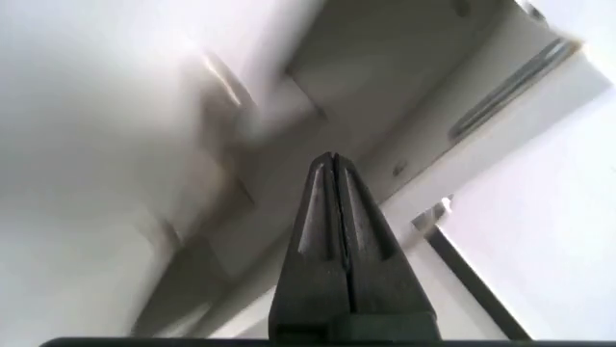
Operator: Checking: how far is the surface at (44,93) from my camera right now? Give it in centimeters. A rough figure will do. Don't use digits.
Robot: twenty-four centimetres
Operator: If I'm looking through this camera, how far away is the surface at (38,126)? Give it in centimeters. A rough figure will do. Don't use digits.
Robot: twenty-five centimetres
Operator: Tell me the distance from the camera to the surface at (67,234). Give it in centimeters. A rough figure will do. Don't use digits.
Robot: twenty-three centimetres
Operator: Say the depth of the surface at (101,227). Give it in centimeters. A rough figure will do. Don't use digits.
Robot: twenty-four centimetres
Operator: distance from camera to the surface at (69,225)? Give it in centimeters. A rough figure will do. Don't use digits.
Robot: twenty-three centimetres
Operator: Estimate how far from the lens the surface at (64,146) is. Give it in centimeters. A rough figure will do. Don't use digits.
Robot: twenty-six centimetres
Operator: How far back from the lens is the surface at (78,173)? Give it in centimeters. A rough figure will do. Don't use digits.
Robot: twenty-six centimetres
